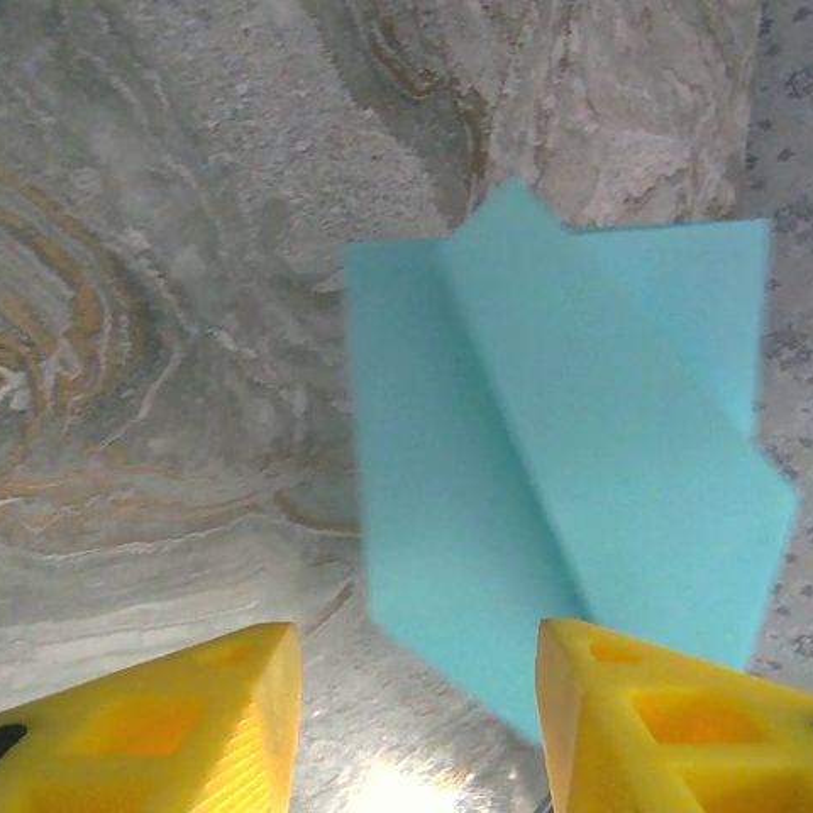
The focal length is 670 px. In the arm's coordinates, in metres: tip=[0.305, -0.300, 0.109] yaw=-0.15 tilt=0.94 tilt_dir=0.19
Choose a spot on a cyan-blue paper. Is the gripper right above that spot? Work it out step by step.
Cyan-blue paper: at (561, 464)
Going straight down, the gripper lands at: (89, 520)
Gap right in the image ~ 0.069 m
Gap up in the image ~ 0.011 m
Image right, in the arm's axes = (cos(yaw), sin(yaw)) = (cos(-0.15), sin(-0.15)) = (0.989, -0.149)
Image up, in the arm's axes = (-sin(yaw), cos(yaw)) = (0.149, 0.989)
Move = gap right * image right + gap up * image up = 0.069 * (0.989, -0.149) + 0.011 * (0.149, 0.989) = (0.070, 0.001) m
Target = tip + move = (0.305, -0.300) + (0.070, 0.001) = (0.375, -0.299) m
Distance to move = sqrt(0.070**2 + 0.001**2) = 0.070 m
Lined up (within 0.02 m)? 0.070 >= 0.02, so no
